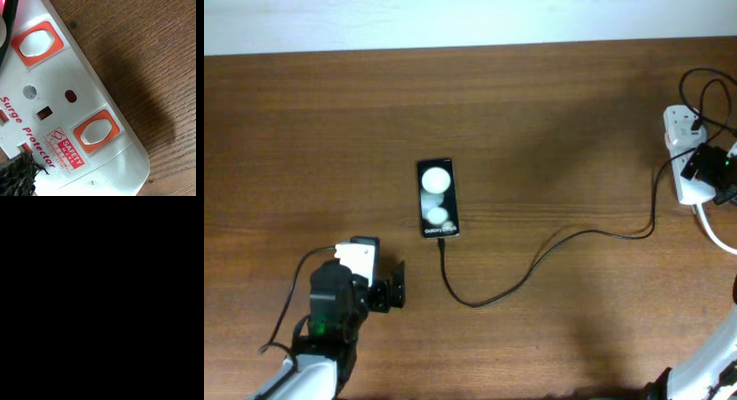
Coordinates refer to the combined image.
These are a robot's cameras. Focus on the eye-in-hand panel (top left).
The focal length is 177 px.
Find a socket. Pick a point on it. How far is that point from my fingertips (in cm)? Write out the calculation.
Where the fingertips would meet: pixel (120, 162), depth ≈ 9.5 cm
Socket: pixel (65, 65), depth ≈ 9.3 cm
Forward = object depth - fingertip depth = 9.3 - 9.5 = -0.2 cm
Right of the fingertips ≈ -2.9 cm
Down from the fingertips ≈ -5.2 cm
Total distance = √(forward² + right² + down²) = √((-0.2)² + (-2.9)² + (-5.2)²) = 6.0 cm
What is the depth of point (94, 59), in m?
0.111
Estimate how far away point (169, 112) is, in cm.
11.4
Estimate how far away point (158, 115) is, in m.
0.115
